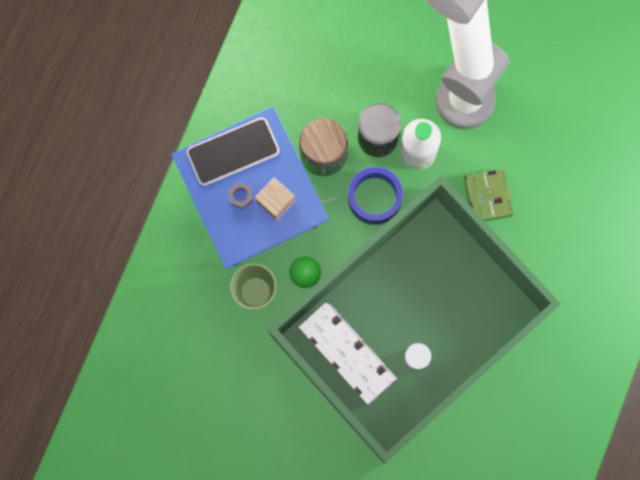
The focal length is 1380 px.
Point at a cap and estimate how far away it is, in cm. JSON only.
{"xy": [417, 356], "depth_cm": 240.3}
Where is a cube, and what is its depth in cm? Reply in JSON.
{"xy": [275, 199], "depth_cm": 231.8}
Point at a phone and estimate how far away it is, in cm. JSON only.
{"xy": [233, 151], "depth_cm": 237.3}
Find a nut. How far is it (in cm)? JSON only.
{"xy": [235, 190], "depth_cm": 235.5}
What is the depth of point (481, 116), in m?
2.476
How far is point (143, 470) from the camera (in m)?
2.407
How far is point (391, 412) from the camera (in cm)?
241.7
